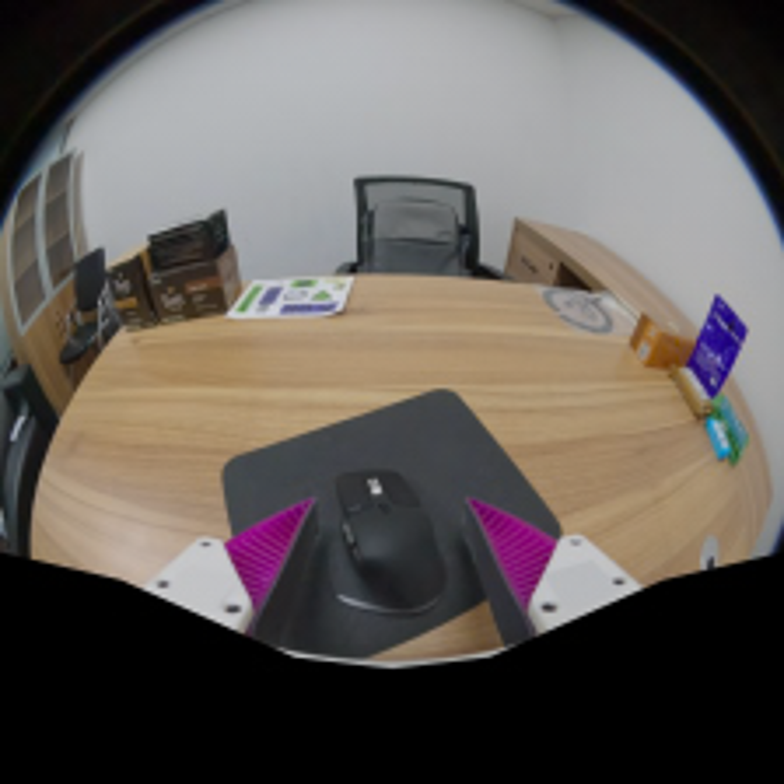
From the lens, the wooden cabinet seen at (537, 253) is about 100.1 centimeters away.
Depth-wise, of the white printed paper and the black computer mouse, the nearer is the black computer mouse.
